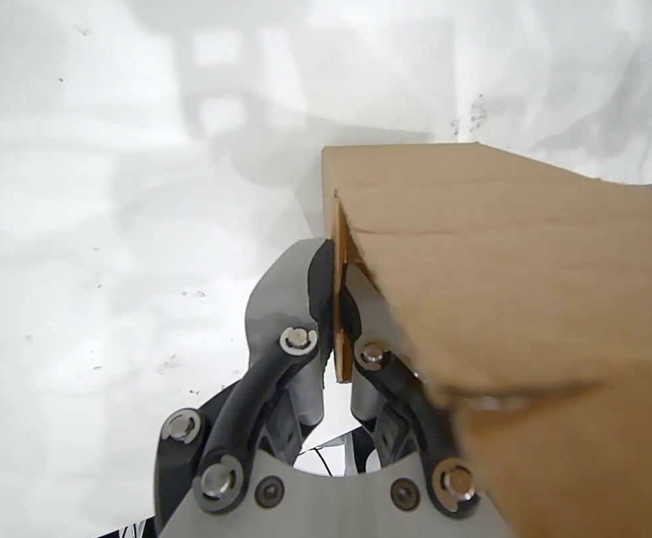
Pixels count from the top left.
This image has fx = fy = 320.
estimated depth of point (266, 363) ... 0.080 meters
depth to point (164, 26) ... 0.120 meters
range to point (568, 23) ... 0.161 meters
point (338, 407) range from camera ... 0.306 meters
